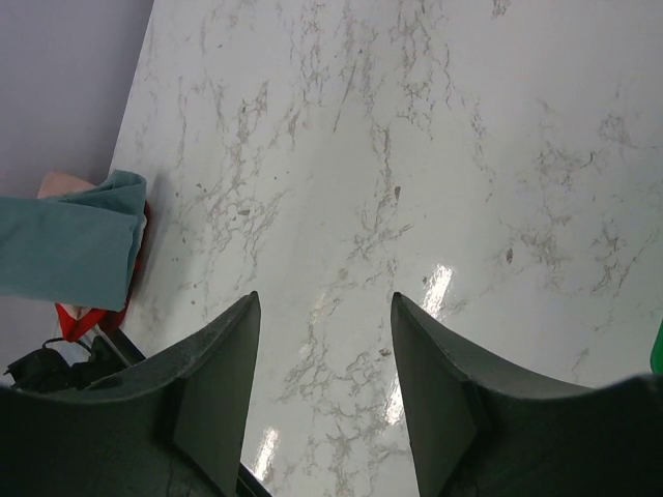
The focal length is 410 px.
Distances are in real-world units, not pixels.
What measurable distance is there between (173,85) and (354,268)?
528 millimetres

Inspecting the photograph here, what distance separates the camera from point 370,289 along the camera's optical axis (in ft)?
1.394

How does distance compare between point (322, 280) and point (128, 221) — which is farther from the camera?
point (128, 221)

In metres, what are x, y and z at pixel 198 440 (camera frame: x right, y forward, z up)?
(-0.026, 0.081, -0.038)

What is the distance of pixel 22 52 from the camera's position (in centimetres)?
73.3

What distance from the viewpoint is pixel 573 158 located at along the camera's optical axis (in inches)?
12.65

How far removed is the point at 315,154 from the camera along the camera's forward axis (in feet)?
1.619

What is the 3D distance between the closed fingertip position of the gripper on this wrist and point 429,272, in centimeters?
25.7

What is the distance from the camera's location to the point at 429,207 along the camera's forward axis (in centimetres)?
39.4

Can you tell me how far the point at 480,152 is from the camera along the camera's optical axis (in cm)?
36.9

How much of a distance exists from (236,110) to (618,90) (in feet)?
1.554

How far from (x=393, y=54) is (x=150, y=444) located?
1.510ft

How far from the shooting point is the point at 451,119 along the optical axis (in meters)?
0.390

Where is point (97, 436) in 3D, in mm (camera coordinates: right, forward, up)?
(-29, 50, -23)

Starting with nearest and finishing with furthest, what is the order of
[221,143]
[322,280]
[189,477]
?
[189,477]
[322,280]
[221,143]

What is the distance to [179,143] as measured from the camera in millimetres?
692

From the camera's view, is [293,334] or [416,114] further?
[293,334]

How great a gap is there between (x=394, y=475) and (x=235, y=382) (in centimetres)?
34.0

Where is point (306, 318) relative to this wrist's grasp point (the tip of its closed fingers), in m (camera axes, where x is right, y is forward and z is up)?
(-0.026, 0.326, -0.060)

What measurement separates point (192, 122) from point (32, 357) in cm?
45.7

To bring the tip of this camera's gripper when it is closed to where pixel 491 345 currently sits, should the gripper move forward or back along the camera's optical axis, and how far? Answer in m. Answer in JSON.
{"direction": "forward", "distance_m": 0.195}

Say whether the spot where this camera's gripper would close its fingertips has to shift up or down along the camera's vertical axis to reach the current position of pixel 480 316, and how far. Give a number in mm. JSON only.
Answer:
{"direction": "down", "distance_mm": 38}

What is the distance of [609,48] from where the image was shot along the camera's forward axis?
314 mm

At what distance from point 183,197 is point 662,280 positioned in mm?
619

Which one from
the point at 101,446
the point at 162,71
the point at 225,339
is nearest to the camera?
the point at 101,446

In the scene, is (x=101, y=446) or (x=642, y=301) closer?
(x=101, y=446)

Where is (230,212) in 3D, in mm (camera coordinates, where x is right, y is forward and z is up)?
(-143, 584, 53)
